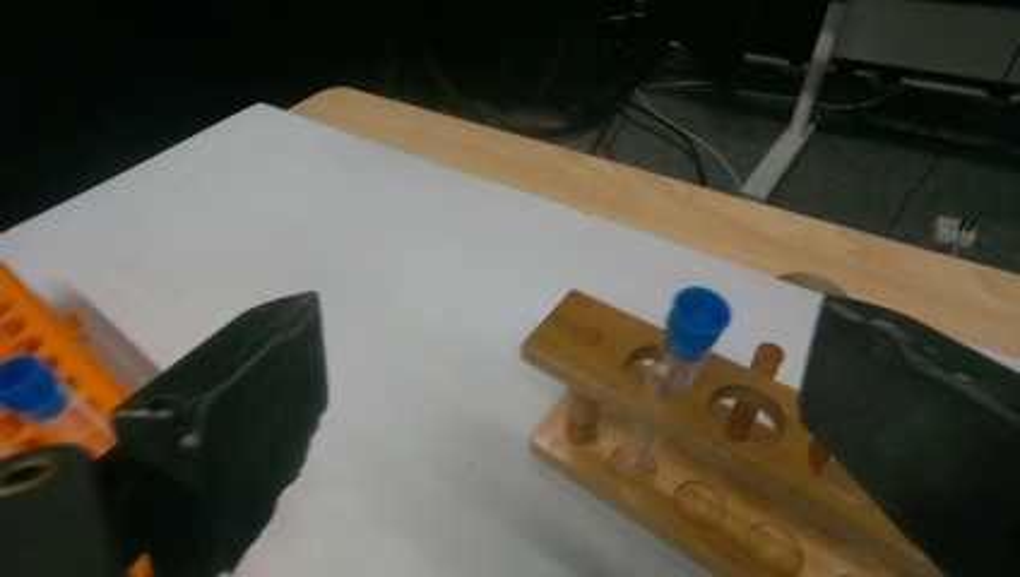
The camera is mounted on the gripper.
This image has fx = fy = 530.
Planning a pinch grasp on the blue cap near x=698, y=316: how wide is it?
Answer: 13 millimeters
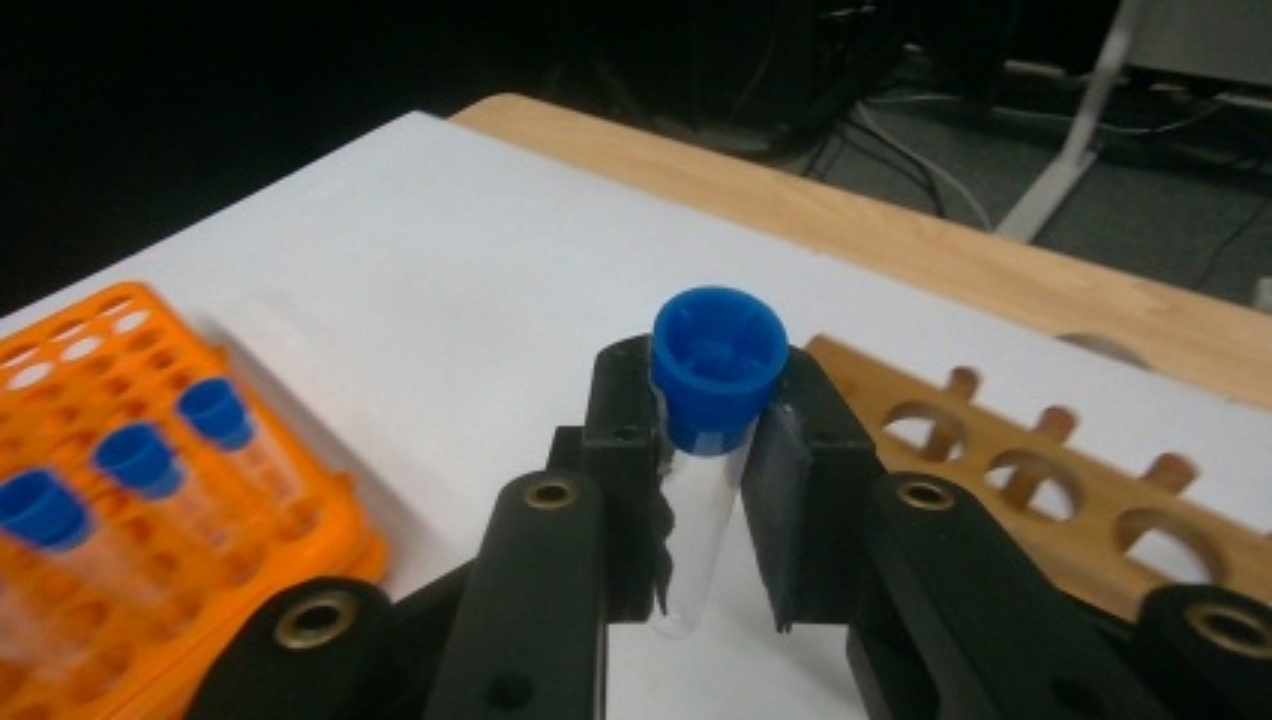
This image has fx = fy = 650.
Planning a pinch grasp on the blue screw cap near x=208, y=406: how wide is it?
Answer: 15 millimeters
